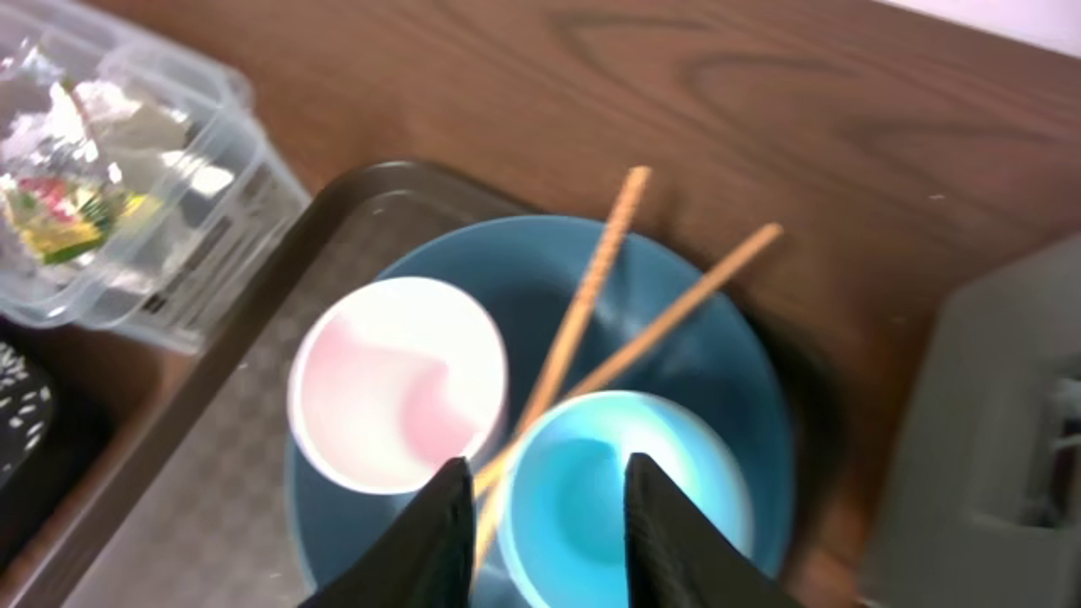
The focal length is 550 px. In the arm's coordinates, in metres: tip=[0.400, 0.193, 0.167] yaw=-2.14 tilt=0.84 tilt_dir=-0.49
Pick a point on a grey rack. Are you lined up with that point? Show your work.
Grey rack: pixel (997, 424)
Spot straight below the gripper: (569, 524)
Error right in the image: about 0.159 m
Error up in the image: about 0.033 m
Image right, in the arm's axes = (cos(yaw), sin(yaw)) = (cos(-2.14), sin(-2.14)) = (-0.539, -0.842)
Image up, in the arm's axes = (-sin(yaw), cos(yaw)) = (0.842, -0.539)
Move = error right * image right + error up * image up = 0.159 * (-0.539, -0.842) + 0.033 * (0.842, -0.539) = (-0.058, -0.152) m
New position = tip + move = (0.400, 0.193) + (-0.058, -0.152) = (0.342, 0.041) m
Distance to move = sqrt((-0.058)^2 + (-0.152)^2) = 0.163 m
Lined up (within 0.02 m)? 0.163 >= 0.02, so no
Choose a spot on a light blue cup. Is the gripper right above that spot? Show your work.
Light blue cup: pixel (566, 465)
Spot straight below the gripper: (569, 524)
Error right in the image: about 0.000 m
Error up in the image: about 0.025 m
Image right, in the arm's axes = (cos(yaw), sin(yaw)) = (cos(-2.14), sin(-2.14)) = (-0.539, -0.842)
Image up, in the arm's axes = (-sin(yaw), cos(yaw)) = (0.842, -0.539)
Move = error right * image right + error up * image up = 0.000 * (-0.539, -0.842) + 0.025 * (0.842, -0.539) = (0.021, -0.013) m
New position = tip + move = (0.400, 0.193) + (0.021, -0.013) = (0.421, 0.180) m
Distance to move = sqrt(0.021^2 + (-0.013)^2) = 0.025 m
Lined up (within 0.02 m)? 0.025 >= 0.02, so no
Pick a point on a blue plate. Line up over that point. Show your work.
Blue plate: pixel (492, 254)
Spot straight below the gripper: (569, 524)
Error right in the image: about -0.034 m
Error up in the image: about 0.120 m
Image right, in the arm's axes = (cos(yaw), sin(yaw)) = (cos(-2.14), sin(-2.14)) = (-0.539, -0.842)
Image up, in the arm's axes = (-sin(yaw), cos(yaw)) = (0.842, -0.539)
Move = error right * image right + error up * image up = -0.034 * (-0.539, -0.842) + 0.120 * (0.842, -0.539) = (0.119, -0.036) m
New position = tip + move = (0.400, 0.193) + (0.119, -0.036) = (0.519, 0.157) m
Distance to move = sqrt(0.119^2 + (-0.036)^2) = 0.124 m
Lined up to begin with (within 0.02 m)? 0.124 >= 0.02, so no
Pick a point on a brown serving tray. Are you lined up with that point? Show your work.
Brown serving tray: pixel (255, 321)
Spot straight below the gripper: (569, 524)
Error right in the image: about -0.170 m
Error up in the image: about 0.101 m
Image right, in the arm's axes = (cos(yaw), sin(yaw)) = (cos(-2.14), sin(-2.14)) = (-0.539, -0.842)
Image up, in the arm's axes = (-sin(yaw), cos(yaw)) = (0.842, -0.539)
Move = error right * image right + error up * image up = -0.170 * (-0.539, -0.842) + 0.101 * (0.842, -0.539) = (0.177, 0.089) m
New position = tip + move = (0.400, 0.193) + (0.177, 0.089) = (0.577, 0.282) m
Distance to move = sqrt(0.177^2 + 0.089^2) = 0.198 m
Lined up (within 0.02 m)? 0.198 >= 0.02, so no
